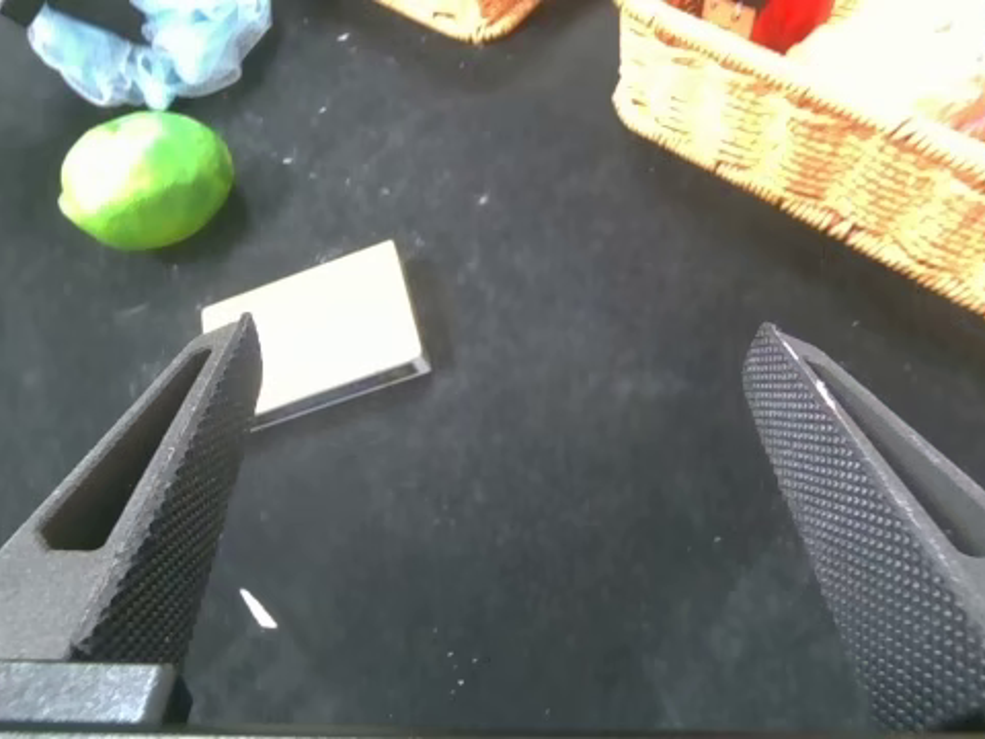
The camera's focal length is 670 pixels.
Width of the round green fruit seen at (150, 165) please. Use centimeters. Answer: 7.9
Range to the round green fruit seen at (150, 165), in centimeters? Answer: 31.2
